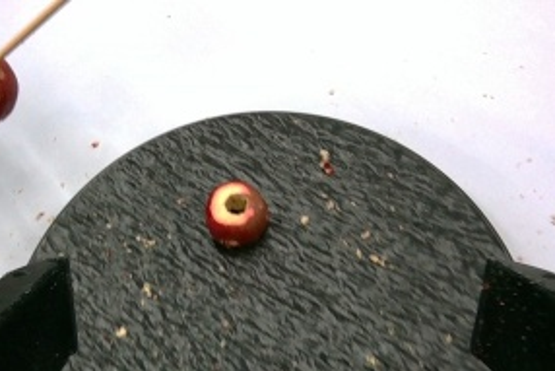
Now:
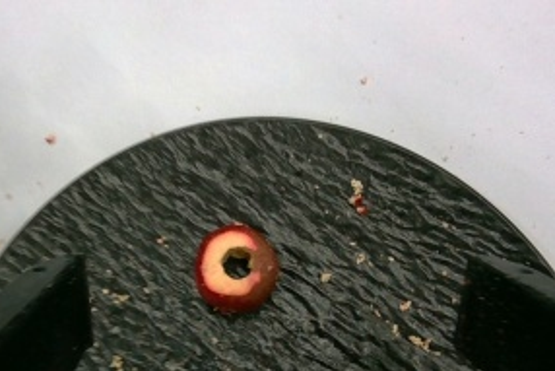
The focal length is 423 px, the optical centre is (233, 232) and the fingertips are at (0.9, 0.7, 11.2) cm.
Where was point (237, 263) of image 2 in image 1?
[237, 205]
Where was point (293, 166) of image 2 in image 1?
[277, 144]
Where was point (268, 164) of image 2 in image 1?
[259, 144]
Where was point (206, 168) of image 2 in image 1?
[214, 149]
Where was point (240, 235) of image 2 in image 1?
[239, 185]
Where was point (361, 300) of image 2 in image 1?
[332, 235]
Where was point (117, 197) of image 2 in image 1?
[145, 173]
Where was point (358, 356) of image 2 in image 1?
[332, 274]
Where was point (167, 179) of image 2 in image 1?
[185, 158]
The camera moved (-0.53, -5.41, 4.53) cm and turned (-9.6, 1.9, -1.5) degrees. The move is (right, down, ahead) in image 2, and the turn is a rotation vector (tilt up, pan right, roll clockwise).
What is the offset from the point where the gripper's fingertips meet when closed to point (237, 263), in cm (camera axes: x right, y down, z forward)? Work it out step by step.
Match in image 1: (237, 205)
Lens distortion: small
With the camera's turn undone = (237, 205) rotated by (9.6, -1.9, 1.5) degrees = (225, 132)
Parallax in y = 132 - 263 = -131 px
Pixels from centre = 132 - 232 = -100 px
Depth = (focal length * move down - pixels from centre * move ahead) / parallax = (423 * (-5.41) - (-100) * 4.53) / (-131) = (-2288.43 - (-453)) / (-131) = -1835.43 / (-131) = 14.0 cm
Right of the camera = (x - centre x) * depth / focal length = (237 - 233) * 14.0 / 423 = 0.1 cm
Down from the camera = (y - centre y) * depth / focal length = (263 - 232) * 14.0 / 423 = 1.0 cm
Offset = (right, down, depth) - fingertips = (0.1, 1.0, 14.0) - (0.9, 0.7, 11.2) = (-0.8, 0.3, 2.8) cm
Between the fingers? no
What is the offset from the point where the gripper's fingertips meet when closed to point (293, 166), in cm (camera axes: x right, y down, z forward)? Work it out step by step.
Match in image 1: (277, 144)
Lens distortion: small
With the camera's turn undone = (277, 144) rotated by (9.6, -1.9, 1.5) degrees = (268, 68)
Parallax in y = 68 - 166 = -98 px
Pixels from centre = 68 - 232 = -164 px
Depth = (focal length * move down - pixels from centre * move ahead) / parallax = (423 * (-5.41) - (-164) * 4.53) / (-98) = (-2288.43 - (-742.92)) / (-98) = -1545.51 / (-98) = 15.8 cm
Right of the camera = (x - centre x) * depth / focal length = (293 - 233) * 15.8 / 423 = 2.2 cm
Down from the camera = (y - centre y) * depth / focal length = (166 - 232) * 15.8 / 423 = -2.5 cm
Offset = (right, down, depth) - fingertips = (2.2, -2.5, 15.8) - (0.9, 0.7, 11.2) = (1.3, -3.2, 4.6) cm
Between the fingers? no
